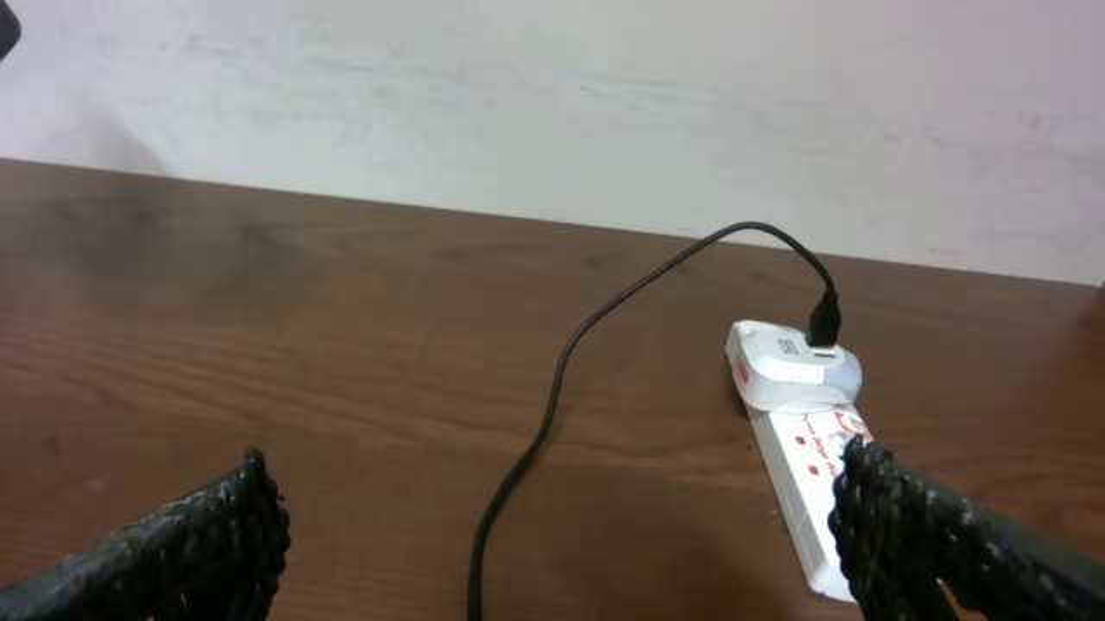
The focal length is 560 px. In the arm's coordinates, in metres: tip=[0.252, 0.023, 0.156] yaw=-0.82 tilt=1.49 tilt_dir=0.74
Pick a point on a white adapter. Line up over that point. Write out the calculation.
White adapter: pixel (800, 380)
Where the gripper would land: below the image
Error right in the image ≈ 0.156 m
Error up in the image ≈ 0.199 m
Image right, in the arm's axes = (cos(yaw), sin(yaw)) = (cos(-0.82), sin(-0.82)) = (0.682, -0.731)
Image up, in the arm's axes = (-sin(yaw), cos(yaw)) = (0.731, 0.682)
Move = error right × image right + error up × image up = 0.156 × (0.682, -0.731) + 0.199 × (0.731, 0.682) = (0.252, 0.022) m
New position = tip + move = (0.252, 0.023) + (0.252, 0.022) = (0.504, 0.045) m
Distance to move = √(0.252² + 0.022²) = 0.253 m
Lined up to begin with (within 0.02 m)? 0.253 ≥ 0.02, so no
